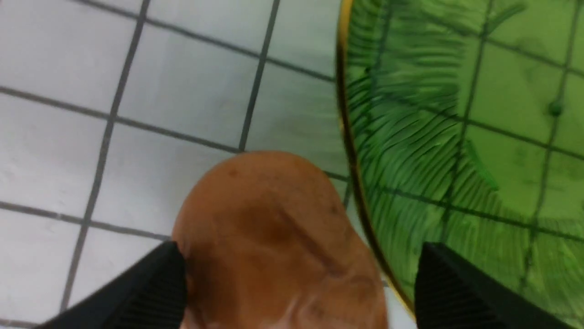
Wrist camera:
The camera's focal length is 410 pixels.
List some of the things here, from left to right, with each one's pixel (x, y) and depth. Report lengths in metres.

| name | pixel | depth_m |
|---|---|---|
| brown sweet potato | [266, 240] | 0.111 |
| green glass plate | [463, 120] | 0.185 |

